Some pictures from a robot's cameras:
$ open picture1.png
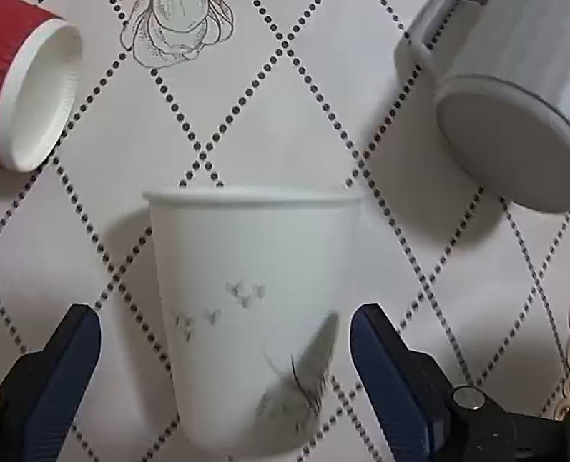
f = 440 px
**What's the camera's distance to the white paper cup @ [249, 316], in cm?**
11.9 centimeters

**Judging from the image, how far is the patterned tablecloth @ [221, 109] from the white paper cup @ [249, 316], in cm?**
9.9 centimeters

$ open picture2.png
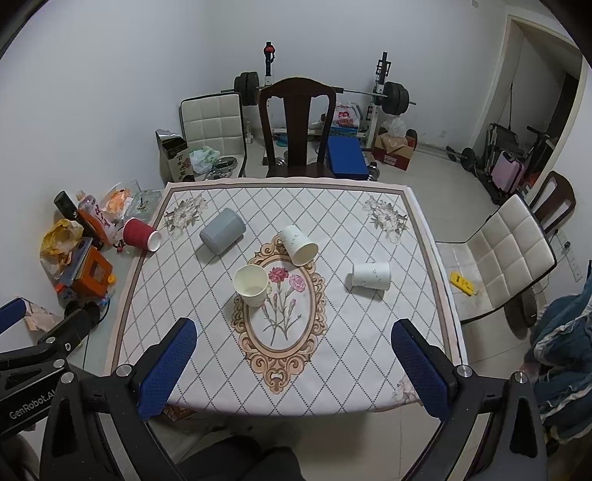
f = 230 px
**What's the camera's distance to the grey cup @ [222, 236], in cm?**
56.5 centimeters

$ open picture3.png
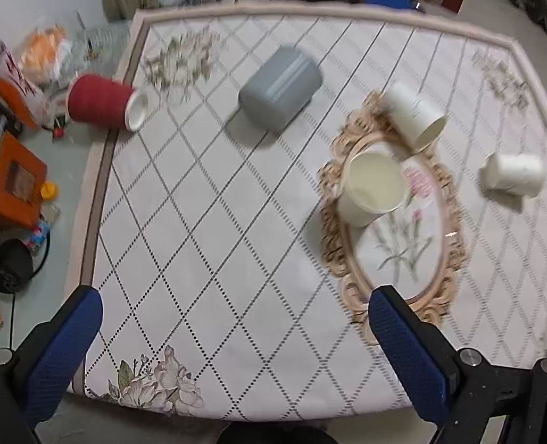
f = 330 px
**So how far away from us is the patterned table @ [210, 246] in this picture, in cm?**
40.6 centimeters

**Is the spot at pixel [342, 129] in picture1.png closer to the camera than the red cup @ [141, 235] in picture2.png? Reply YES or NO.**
YES

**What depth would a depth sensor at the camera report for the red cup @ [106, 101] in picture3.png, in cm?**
39.7 centimeters

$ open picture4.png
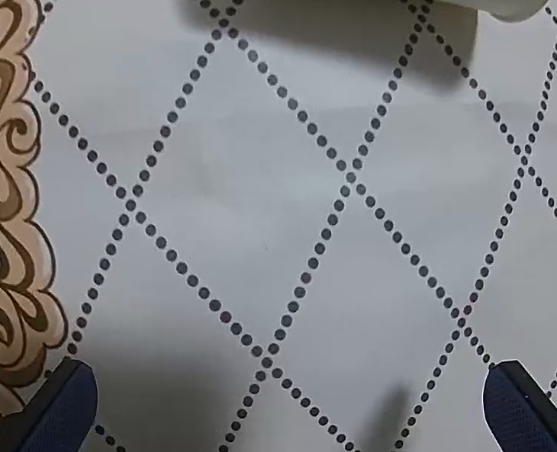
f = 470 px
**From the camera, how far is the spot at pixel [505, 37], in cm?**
15.1 centimeters

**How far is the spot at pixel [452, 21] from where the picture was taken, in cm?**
14.8 centimeters

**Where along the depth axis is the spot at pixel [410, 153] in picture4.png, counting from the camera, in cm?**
14.7 centimeters

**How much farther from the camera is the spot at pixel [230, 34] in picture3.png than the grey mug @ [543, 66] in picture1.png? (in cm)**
39.9 centimeters

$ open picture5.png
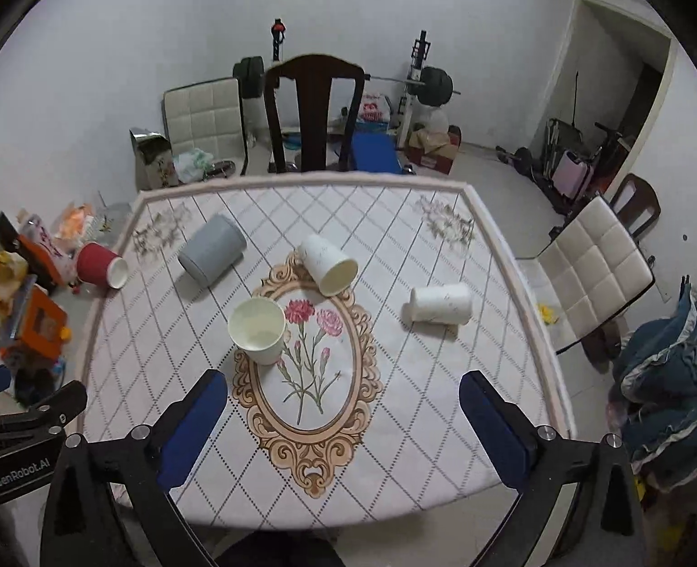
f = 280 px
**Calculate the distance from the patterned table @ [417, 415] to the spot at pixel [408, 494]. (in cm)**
11.9 centimeters

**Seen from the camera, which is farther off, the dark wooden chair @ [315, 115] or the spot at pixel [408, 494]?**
the dark wooden chair @ [315, 115]

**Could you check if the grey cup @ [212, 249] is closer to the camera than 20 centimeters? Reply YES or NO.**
NO

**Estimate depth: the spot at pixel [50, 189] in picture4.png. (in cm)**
13.1 centimeters

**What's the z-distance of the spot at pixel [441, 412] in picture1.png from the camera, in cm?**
7.6 centimeters

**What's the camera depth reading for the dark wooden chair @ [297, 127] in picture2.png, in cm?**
122.5 centimeters

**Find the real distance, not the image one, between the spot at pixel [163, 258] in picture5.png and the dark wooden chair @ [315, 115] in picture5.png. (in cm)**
91.6 centimeters

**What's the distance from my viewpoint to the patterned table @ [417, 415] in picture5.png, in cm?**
36.1 centimeters

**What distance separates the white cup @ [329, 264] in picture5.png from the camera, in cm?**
41.4 centimeters

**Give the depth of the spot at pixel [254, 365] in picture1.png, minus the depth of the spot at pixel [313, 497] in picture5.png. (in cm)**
-16.1 centimeters

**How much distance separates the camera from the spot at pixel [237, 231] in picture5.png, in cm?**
43.7 centimeters

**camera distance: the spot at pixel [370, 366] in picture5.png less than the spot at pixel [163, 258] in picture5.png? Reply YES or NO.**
YES

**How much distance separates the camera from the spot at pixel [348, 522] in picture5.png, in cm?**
26.5 centimeters

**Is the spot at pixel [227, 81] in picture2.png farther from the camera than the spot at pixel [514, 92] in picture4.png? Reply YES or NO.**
YES

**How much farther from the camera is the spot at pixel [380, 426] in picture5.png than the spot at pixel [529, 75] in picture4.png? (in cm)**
19.6 centimeters

